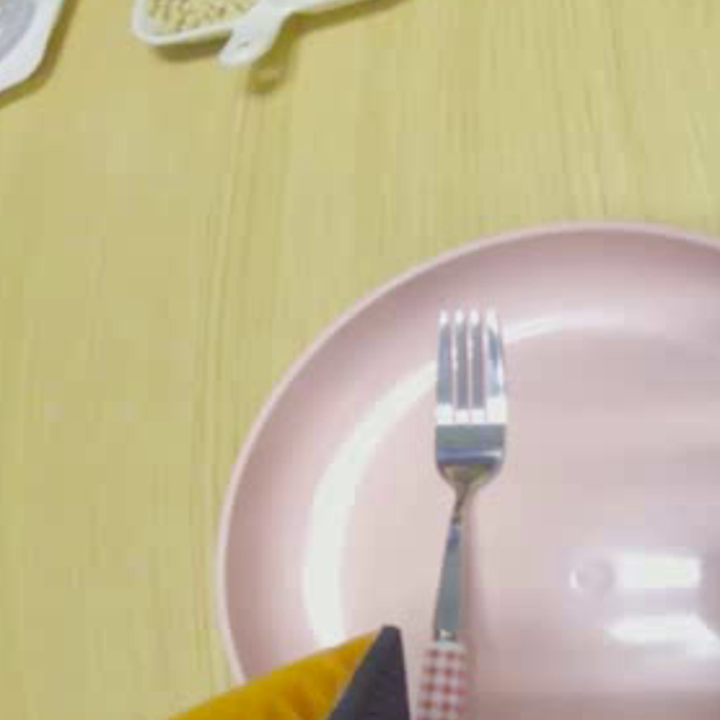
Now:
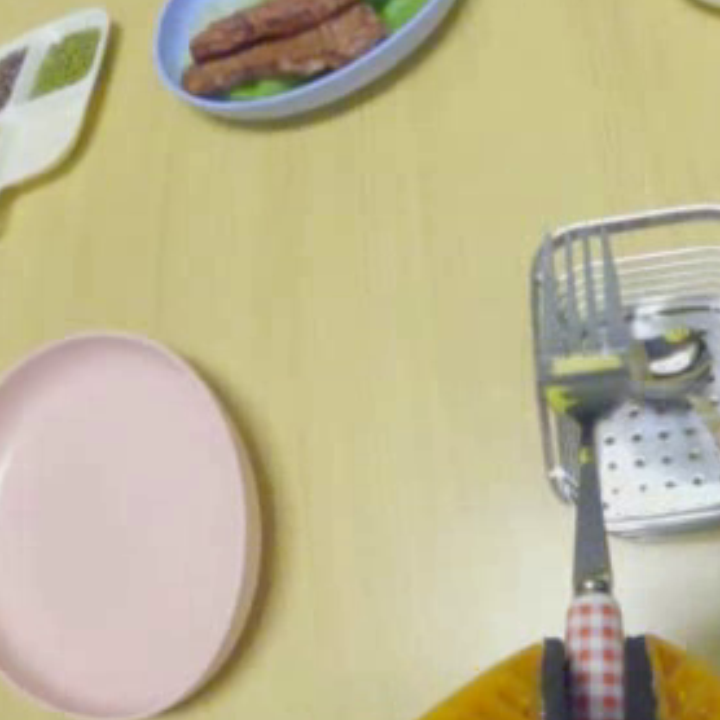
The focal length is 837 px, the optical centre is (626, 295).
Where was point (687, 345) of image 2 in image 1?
out of view
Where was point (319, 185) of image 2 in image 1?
out of view
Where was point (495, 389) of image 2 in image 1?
out of view
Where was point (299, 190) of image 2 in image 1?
out of view
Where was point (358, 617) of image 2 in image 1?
out of view
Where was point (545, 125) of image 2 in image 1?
out of view
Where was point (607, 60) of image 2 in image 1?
out of view
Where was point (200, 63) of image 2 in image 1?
out of view
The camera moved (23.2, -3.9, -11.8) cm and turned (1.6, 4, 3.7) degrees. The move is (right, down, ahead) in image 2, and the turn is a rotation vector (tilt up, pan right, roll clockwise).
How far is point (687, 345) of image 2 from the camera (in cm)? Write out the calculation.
In image 1: out of view, so can't triangulate
Estimated depth ≈ 31.1 cm
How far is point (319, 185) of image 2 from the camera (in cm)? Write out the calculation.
In image 1: out of view, so can't triangulate
Estimated depth ≈ 41.5 cm
